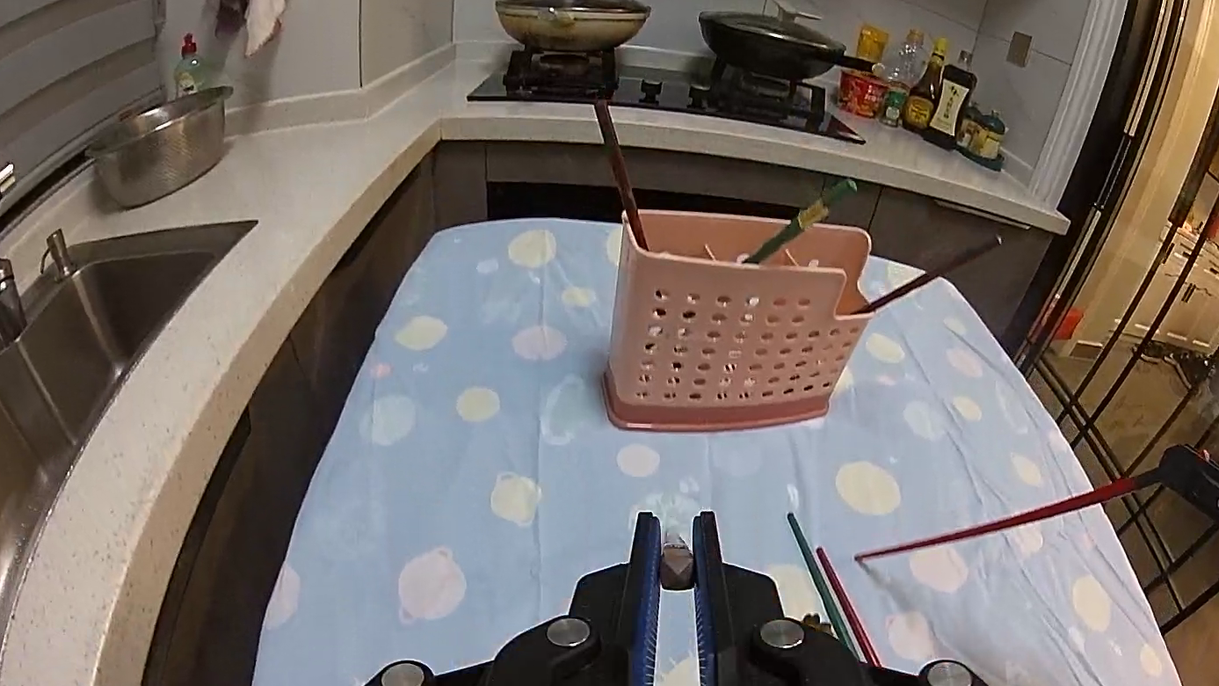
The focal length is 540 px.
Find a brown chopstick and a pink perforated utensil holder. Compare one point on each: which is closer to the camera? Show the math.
Brown chopstick: at (677, 570), depth ~ 12.2 cm
Pink perforated utensil holder: at (734, 335), depth ~ 34.9 cm
Compare the depths: 12.2 < 34.9
Answer: brown chopstick
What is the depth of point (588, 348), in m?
0.45
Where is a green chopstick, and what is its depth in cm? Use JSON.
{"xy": [819, 581], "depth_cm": 32.2}
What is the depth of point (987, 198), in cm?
92.8
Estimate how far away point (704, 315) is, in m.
0.34
